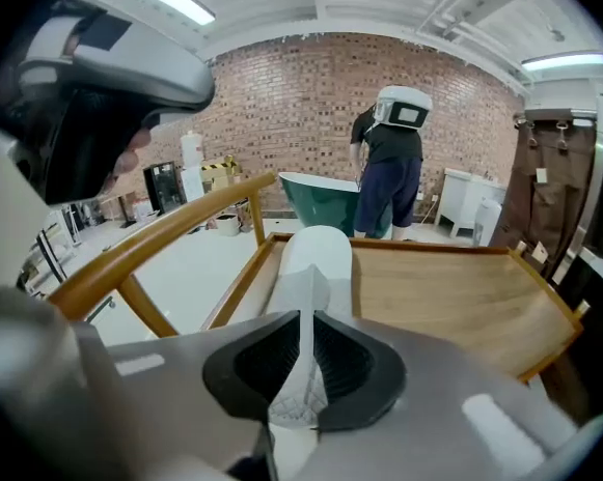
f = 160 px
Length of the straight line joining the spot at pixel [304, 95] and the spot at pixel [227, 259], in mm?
2029 millimetres
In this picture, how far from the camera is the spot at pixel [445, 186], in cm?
154.4 centimetres
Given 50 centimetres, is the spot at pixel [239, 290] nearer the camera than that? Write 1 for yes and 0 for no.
1
